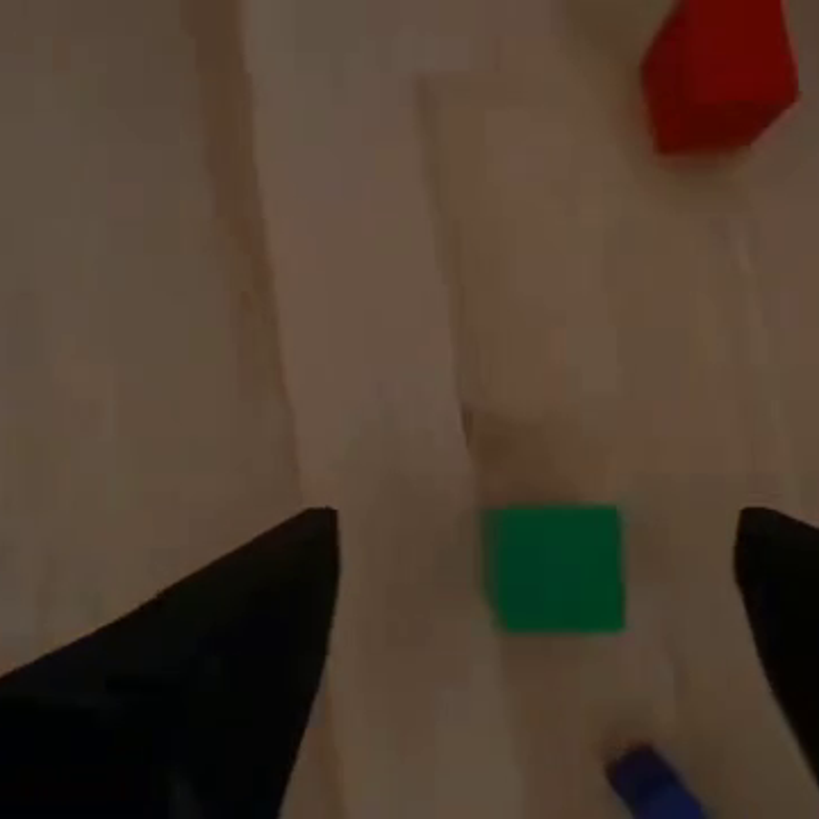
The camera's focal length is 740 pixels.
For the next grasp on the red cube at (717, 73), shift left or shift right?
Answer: Right
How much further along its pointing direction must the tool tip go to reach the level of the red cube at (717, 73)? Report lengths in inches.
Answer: 4.5 in
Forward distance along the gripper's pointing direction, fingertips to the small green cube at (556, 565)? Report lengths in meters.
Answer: 0.054 m
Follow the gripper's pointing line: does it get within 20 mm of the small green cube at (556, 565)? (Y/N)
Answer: N
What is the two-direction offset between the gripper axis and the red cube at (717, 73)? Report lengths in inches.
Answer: Right by 2.1 in, up by 2.9 in
